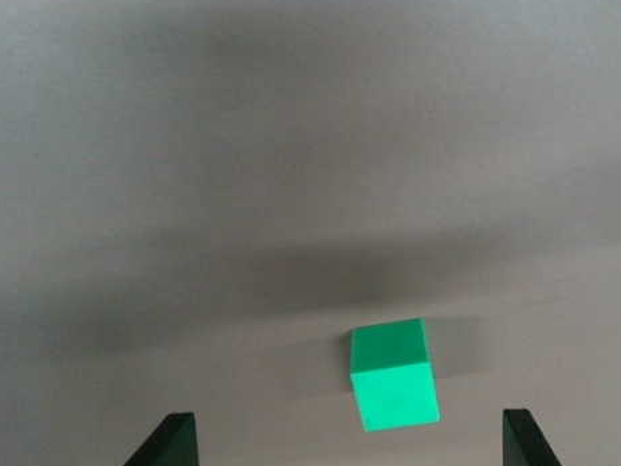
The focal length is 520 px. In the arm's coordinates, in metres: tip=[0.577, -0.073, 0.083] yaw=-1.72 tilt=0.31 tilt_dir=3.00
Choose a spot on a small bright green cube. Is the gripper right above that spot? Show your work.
Small bright green cube: pixel (389, 365)
Spot straight below the gripper: (360, 278)
Offset right in the picture: about 0.013 m
Offset up in the picture: about -0.028 m
Picture right, in the arm's axes = (cos(yaw), sin(yaw)) = (cos(-1.72), sin(-1.72)) = (-0.149, -0.989)
Picture up, in the arm's axes = (-sin(yaw), cos(yaw)) = (0.989, -0.149)
Move = offset right * picture right + offset up * picture up = 0.013 * (-0.149, -0.989) + (-0.028) * (0.989, -0.149) = (-0.030, -0.009) m
Goal = tip + move = (0.577, -0.073) + (-0.030, -0.009) = (0.547, -0.082) m
Length of the move = sqrt((-0.030)^2 + (-0.009)^2) = 0.031 m
Lined up (within 0.02 m)? 0.031 >= 0.02, so no
